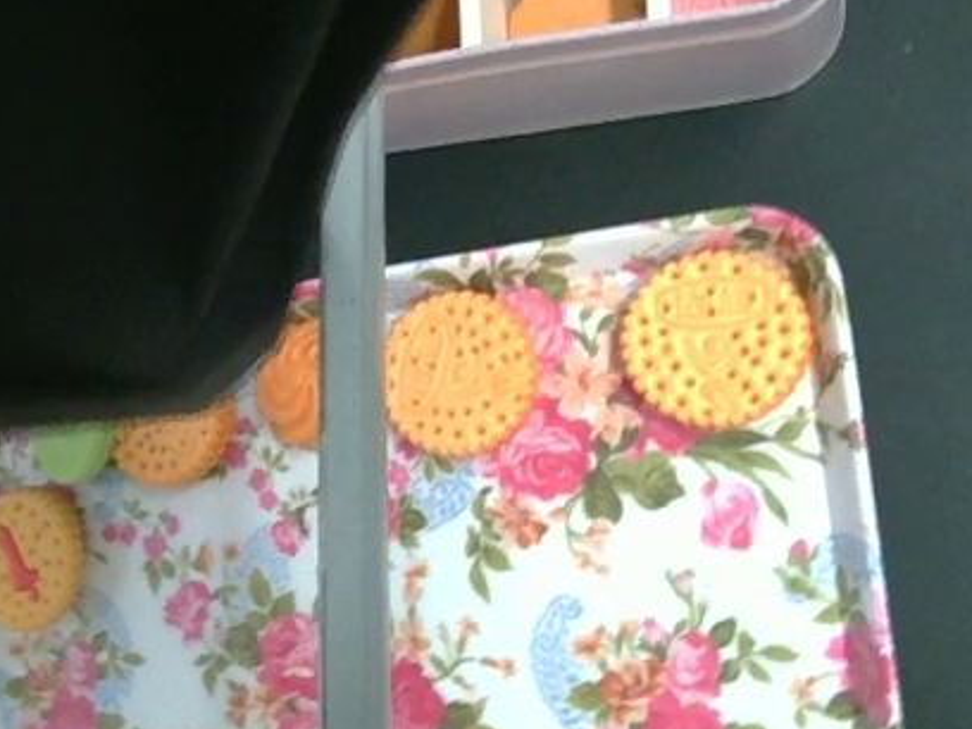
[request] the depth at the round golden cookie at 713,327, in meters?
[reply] about 0.272 meters
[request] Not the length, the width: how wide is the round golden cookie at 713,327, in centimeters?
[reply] about 4.7 centimeters
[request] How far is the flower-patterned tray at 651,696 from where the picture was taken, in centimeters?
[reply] about 28.2 centimeters
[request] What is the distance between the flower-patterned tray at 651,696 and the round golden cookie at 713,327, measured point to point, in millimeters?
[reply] about 101 millimeters
